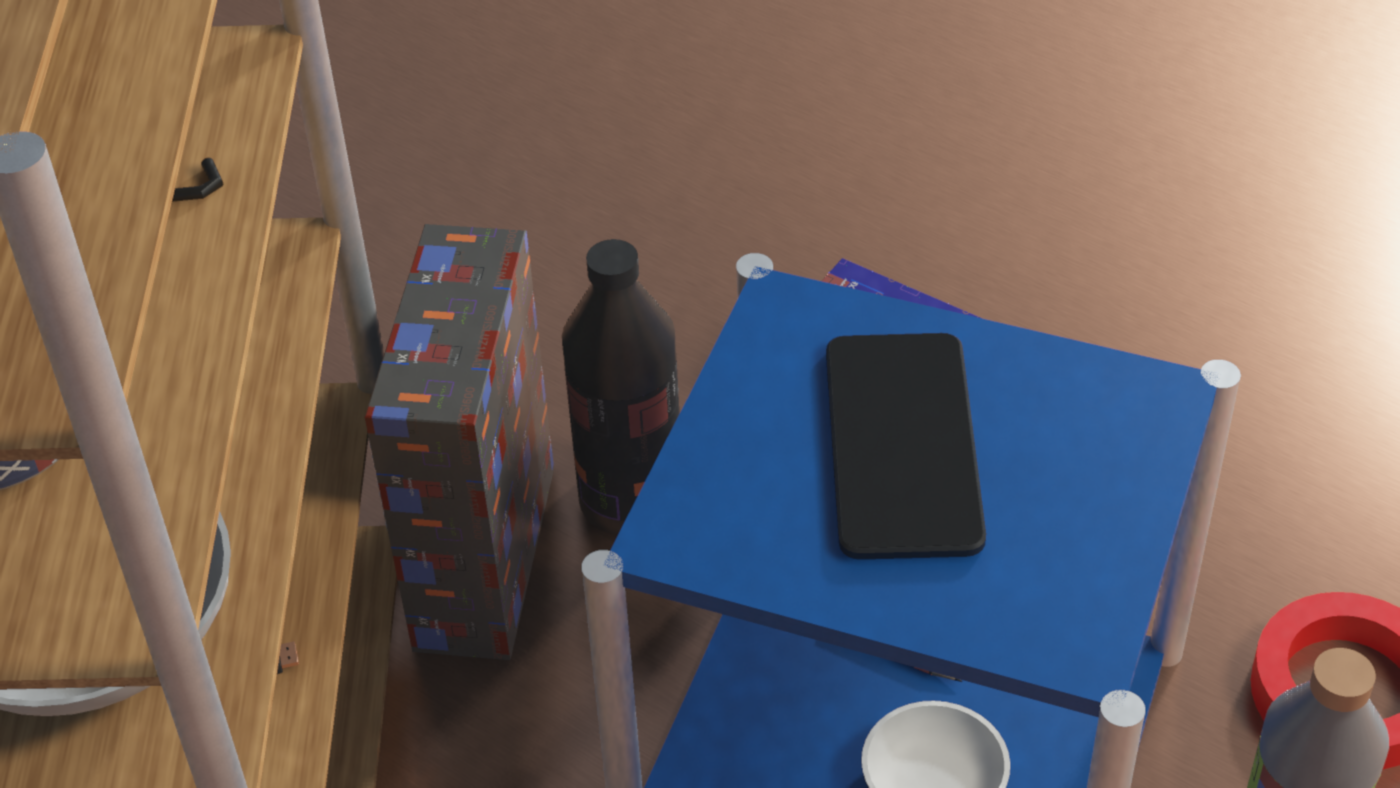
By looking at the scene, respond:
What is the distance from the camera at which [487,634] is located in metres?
1.349

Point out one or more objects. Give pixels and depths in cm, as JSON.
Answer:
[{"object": "box", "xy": [463, 440], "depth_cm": 122.3}, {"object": "bottle", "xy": [617, 384], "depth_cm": 132.9}]

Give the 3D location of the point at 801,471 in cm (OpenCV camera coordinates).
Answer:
(5.1, 3.9, 114.2)

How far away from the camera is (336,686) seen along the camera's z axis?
1.190m

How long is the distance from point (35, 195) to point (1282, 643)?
2.856 feet

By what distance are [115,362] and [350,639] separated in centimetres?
59.6

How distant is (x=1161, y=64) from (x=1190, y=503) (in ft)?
1.944

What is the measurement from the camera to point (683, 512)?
1.126 metres

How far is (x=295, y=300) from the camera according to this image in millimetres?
1199

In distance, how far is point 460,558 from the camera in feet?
4.262

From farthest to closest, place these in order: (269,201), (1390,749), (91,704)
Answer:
(1390,749), (269,201), (91,704)

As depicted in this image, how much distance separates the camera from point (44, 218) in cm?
68.6

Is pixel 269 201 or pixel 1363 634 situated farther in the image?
pixel 1363 634

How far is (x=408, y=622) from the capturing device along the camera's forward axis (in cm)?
135.1

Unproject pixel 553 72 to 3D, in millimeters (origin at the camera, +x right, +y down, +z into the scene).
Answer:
(-114, -249, 1753)

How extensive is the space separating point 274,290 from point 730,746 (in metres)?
0.369

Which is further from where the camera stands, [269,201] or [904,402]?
[904,402]

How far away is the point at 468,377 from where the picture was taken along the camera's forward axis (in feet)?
4.058
